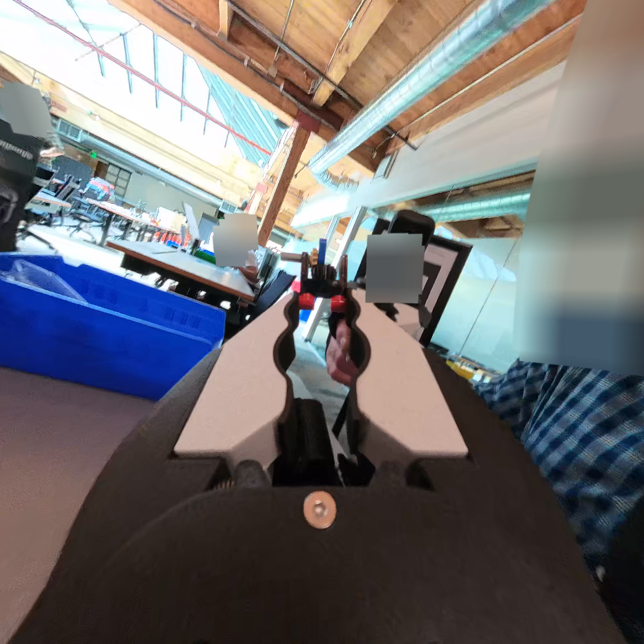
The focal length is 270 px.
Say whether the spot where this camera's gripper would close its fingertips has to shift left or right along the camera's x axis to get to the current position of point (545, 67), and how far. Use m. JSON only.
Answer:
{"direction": "right", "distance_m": 1.749}

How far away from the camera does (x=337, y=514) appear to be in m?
0.049

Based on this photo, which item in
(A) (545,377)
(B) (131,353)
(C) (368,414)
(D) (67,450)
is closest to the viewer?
(C) (368,414)

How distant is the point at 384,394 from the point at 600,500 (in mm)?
314

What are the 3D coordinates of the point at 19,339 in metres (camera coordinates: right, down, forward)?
(-0.333, 0.020, 0.297)

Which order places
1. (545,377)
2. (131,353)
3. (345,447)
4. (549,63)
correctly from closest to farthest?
(131,353) → (545,377) → (345,447) → (549,63)

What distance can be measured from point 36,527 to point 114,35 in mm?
6846

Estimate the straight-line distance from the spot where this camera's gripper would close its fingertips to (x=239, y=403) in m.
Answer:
0.089

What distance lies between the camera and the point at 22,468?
0.213 metres

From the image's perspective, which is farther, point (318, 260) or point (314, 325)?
point (314, 325)

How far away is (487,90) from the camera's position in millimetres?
2576

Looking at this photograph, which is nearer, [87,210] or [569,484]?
[569,484]

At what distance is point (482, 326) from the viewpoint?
279.8 cm

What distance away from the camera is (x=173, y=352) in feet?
1.100

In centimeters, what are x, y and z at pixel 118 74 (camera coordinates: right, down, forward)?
(-356.1, -432.4, 472.9)

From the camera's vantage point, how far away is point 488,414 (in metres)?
0.071

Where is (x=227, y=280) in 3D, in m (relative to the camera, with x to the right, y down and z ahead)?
(-0.646, -0.285, 1.843)

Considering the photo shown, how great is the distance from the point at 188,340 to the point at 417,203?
413.7 centimetres

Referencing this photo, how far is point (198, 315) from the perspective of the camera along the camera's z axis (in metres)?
0.523

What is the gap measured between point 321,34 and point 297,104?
2.390 ft

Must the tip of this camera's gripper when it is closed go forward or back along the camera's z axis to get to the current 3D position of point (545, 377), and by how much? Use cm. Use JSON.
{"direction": "forward", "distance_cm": 22.5}

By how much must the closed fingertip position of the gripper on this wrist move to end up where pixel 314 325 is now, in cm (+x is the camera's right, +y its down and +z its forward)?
(-13.1, 6.9, 435.0)

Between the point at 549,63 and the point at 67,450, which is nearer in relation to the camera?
the point at 67,450

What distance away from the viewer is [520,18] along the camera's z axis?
1364 mm

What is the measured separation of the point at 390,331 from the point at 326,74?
415.2cm

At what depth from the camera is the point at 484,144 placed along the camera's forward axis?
241.7 centimetres

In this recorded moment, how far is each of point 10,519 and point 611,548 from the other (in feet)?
1.432
